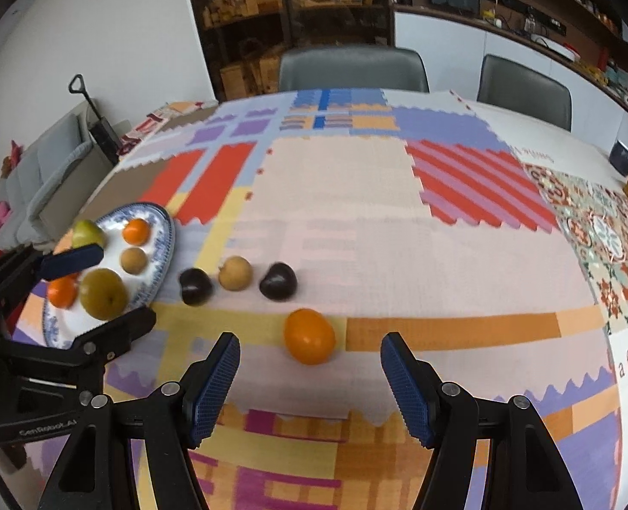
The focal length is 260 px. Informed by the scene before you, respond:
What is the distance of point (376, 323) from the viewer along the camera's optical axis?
179 millimetres

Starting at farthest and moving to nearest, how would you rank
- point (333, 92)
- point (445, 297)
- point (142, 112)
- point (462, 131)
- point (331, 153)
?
point (142, 112) > point (333, 92) > point (462, 131) > point (331, 153) > point (445, 297)

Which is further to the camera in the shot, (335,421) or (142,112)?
(142,112)

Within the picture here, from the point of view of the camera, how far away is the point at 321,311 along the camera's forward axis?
0.189 m

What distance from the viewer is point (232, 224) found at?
0.843 feet

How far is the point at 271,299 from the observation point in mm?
192

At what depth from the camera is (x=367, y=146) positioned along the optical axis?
1.091 ft

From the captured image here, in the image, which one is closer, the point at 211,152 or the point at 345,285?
the point at 345,285

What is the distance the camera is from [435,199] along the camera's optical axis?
0.836ft

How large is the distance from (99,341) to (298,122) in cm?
41.3

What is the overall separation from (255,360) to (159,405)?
0.363ft

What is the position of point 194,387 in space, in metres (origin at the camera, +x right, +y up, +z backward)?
(-0.040, -0.044, -0.074)

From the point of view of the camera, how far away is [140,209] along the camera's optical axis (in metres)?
0.280

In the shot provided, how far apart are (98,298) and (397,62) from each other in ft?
2.372

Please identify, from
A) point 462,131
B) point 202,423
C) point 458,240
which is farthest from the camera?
point 462,131

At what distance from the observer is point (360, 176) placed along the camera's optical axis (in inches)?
11.32

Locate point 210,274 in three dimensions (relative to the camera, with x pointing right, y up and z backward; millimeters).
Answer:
(-90, -17, -219)

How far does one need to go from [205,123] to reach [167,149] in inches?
4.07

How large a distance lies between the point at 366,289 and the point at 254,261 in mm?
97

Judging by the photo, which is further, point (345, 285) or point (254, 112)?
point (254, 112)

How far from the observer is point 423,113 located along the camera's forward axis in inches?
16.11

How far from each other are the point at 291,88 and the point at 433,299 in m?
0.601

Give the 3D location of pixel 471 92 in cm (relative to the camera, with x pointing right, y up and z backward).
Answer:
(68.0, 71.1, -83.2)
